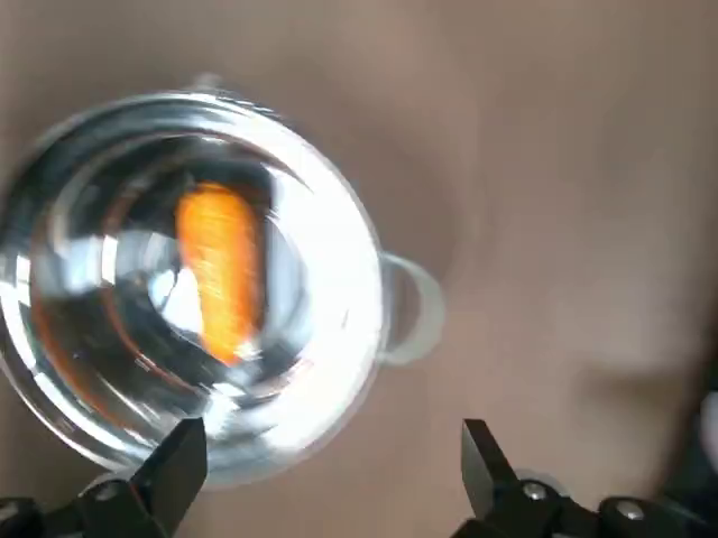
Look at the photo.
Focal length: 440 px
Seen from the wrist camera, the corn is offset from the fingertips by 97 mm to the left.
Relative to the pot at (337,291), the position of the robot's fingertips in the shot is lower.
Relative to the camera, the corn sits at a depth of 324 mm.
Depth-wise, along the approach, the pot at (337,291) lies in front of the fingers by 194 mm.
